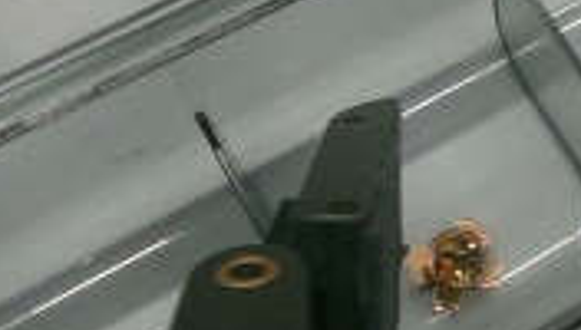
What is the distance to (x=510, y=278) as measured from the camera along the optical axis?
0.130 m

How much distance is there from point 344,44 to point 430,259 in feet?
0.141

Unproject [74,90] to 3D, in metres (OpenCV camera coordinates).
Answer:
(-0.028, -0.010, 0.105)

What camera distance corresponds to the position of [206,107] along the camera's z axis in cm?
14.1

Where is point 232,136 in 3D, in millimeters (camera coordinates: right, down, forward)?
(-10, -5, 142)

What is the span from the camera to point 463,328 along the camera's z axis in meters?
0.130

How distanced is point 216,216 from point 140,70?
4.2 centimetres

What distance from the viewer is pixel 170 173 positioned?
14.1 cm

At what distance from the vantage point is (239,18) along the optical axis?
0.106 m

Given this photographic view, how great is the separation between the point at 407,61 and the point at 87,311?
0.075 metres

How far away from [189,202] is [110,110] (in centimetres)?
2.2

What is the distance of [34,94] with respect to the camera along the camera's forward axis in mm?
105

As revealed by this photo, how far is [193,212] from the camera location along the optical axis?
142 mm

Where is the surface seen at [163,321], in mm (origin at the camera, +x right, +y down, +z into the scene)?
(-22, 29, 138)

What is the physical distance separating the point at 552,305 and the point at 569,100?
0.039 m

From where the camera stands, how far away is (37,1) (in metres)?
0.162

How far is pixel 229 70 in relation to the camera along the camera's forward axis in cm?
13.8
